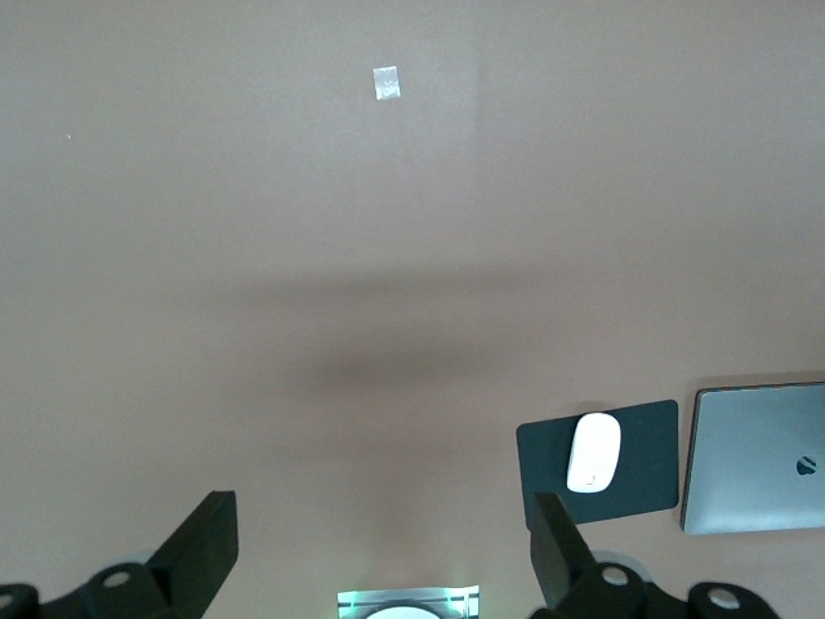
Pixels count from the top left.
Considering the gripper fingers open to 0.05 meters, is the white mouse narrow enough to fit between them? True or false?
False
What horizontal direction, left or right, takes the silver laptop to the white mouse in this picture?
left
